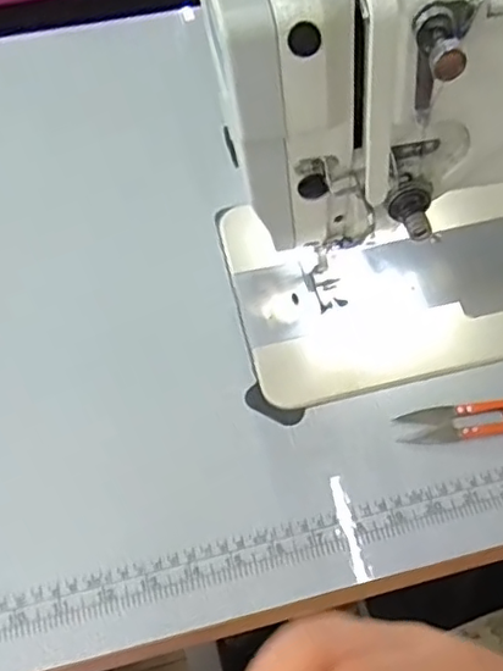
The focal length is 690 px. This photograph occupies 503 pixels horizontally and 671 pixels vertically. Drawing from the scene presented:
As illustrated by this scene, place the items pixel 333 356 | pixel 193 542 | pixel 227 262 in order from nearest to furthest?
pixel 193 542, pixel 333 356, pixel 227 262

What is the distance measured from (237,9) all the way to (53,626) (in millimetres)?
325

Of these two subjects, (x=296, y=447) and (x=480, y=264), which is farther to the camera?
(x=480, y=264)

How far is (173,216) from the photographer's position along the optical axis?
0.549 m

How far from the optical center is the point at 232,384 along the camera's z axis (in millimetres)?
473

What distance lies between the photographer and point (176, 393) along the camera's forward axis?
478 mm

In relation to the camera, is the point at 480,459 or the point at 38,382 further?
the point at 38,382

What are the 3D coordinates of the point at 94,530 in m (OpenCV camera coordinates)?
(-0.096, 0.121, 0.427)

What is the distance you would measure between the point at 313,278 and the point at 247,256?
0.055 m

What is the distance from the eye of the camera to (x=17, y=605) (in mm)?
404

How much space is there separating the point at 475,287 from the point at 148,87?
0.284m

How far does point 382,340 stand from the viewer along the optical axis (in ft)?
1.566

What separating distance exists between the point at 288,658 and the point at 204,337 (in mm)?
306

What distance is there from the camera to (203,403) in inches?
18.53

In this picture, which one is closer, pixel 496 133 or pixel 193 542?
pixel 496 133

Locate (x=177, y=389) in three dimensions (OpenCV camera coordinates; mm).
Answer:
(-48, 40, 479)

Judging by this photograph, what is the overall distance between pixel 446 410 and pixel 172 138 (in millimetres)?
291

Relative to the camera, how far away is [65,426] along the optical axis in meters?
0.474

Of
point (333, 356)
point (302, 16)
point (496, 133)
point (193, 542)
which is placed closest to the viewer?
point (302, 16)

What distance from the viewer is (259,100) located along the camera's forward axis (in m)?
0.324

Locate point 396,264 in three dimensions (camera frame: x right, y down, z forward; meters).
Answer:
(0.105, -0.049, 0.508)

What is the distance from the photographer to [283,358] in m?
0.476

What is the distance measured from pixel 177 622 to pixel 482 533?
0.191 meters
